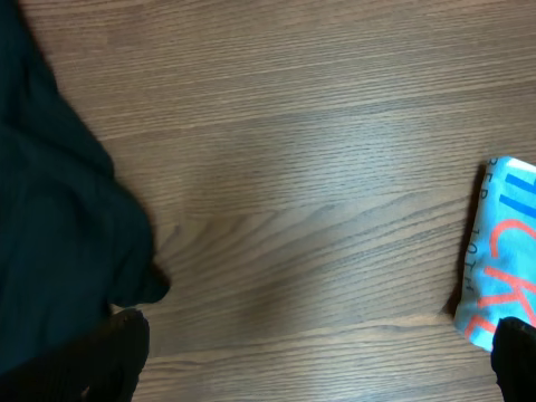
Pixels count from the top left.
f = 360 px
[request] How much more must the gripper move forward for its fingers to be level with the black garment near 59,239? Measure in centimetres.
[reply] 18.9
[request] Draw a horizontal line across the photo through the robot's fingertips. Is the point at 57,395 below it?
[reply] yes
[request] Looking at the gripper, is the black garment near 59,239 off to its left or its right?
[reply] left
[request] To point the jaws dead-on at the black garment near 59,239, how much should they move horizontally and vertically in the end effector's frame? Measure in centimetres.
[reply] left by 22.4 and down by 9.1
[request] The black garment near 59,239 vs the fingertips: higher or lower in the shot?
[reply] higher
